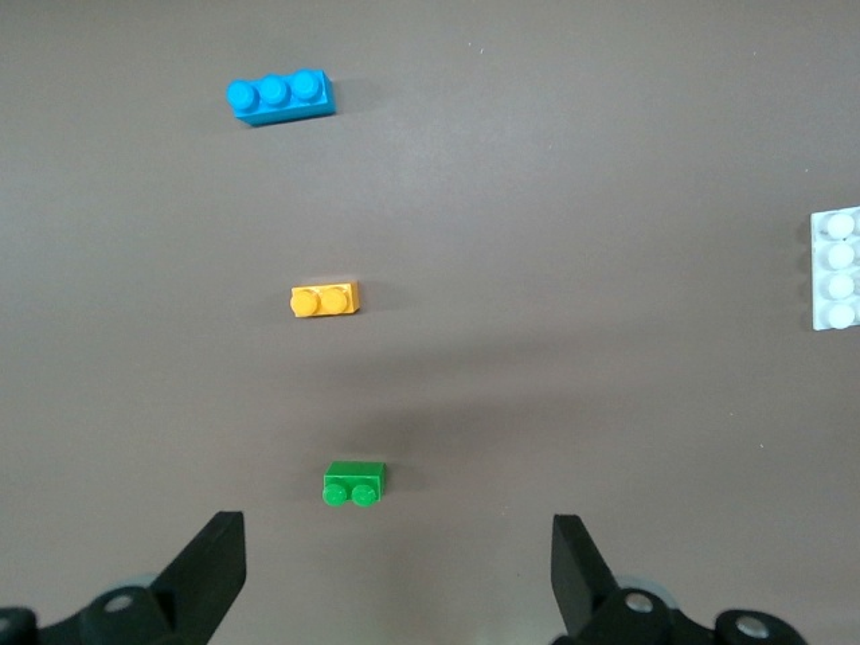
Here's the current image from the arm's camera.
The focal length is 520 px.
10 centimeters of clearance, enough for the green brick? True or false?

True

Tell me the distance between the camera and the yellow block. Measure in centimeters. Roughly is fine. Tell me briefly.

Estimated at 53 centimeters.

